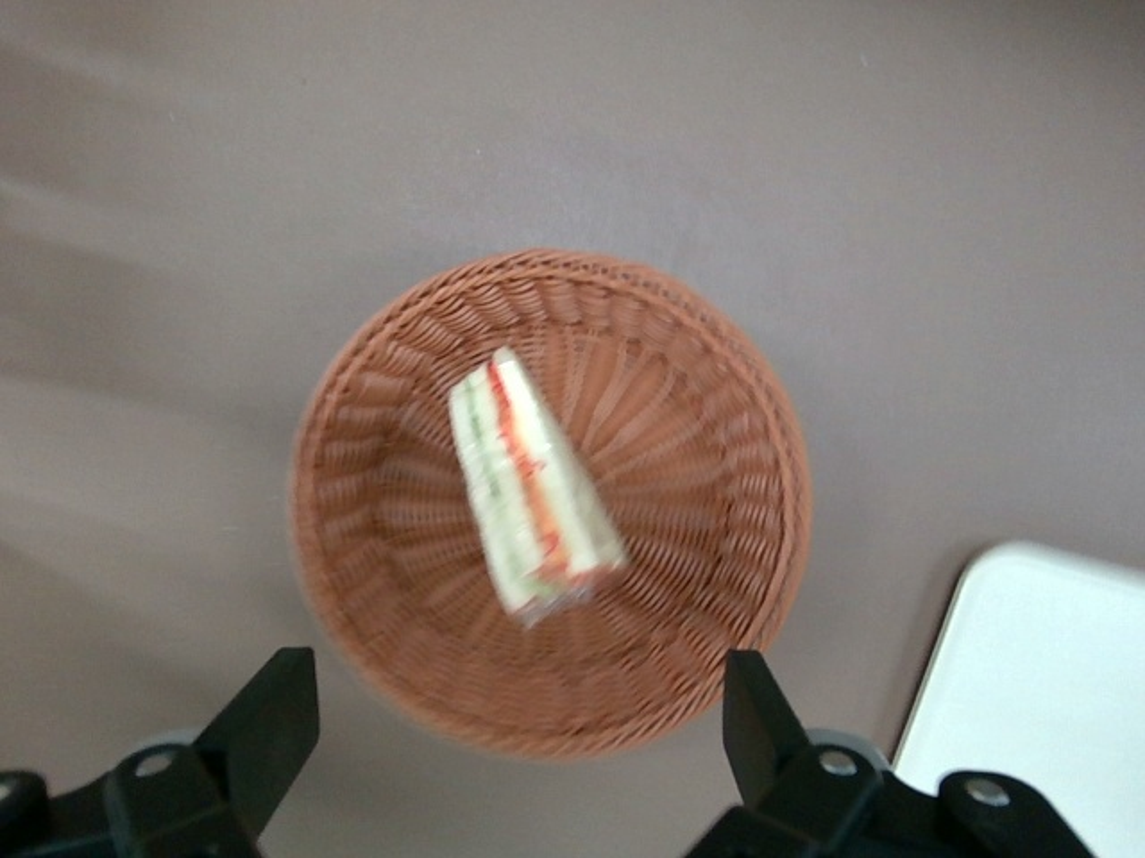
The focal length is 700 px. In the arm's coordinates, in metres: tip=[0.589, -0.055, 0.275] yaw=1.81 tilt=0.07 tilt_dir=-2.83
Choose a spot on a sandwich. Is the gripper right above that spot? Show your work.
Sandwich: pixel (528, 492)
Where the gripper would land: (551, 515)
Error right in the image ≈ -0.011 m
Error up in the image ≈ 0.009 m
Image right, in the arm's axes = (cos(yaw), sin(yaw)) = (cos(1.81), sin(1.81)) = (-0.237, 0.972)
Image up, in the arm's axes = (-sin(yaw), cos(yaw)) = (-0.972, -0.237)
Move = error right * image right + error up * image up = -0.011 * (-0.237, 0.972) + 0.009 * (-0.972, -0.237) = (-0.006, -0.013) m
Goal = tip + move = (0.589, -0.055) + (-0.006, -0.013) = (0.583, -0.068) m
Distance to move = sqrt((-0.006)^2 + (-0.013)^2) = 0.014 m
Lined up (within 0.02 m)? 0.014 < 0.02, so yes
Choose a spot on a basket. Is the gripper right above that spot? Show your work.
Basket: pixel (716, 412)
Where the gripper would land: (551, 515)
Error right in the image ≈ 0.096 m
Error up in the image ≈ 0.043 m
Image right, in the arm's axes = (cos(yaw), sin(yaw)) = (cos(1.81), sin(1.81)) = (-0.237, 0.972)
Image up, in the arm's axes = (-sin(yaw), cos(yaw)) = (-0.972, -0.237)
Move = error right * image right + error up * image up = 0.096 * (-0.237, 0.972) + 0.043 * (-0.972, -0.237) = (-0.065, 0.083) m
Goal = tip + move = (0.589, -0.055) + (-0.065, 0.083) = (0.524, 0.028) m
Distance to move = sqrt((-0.065)^2 + 0.083^2) = 0.105 m
Lined up (within 0.02 m)? 0.105 >= 0.02, so no
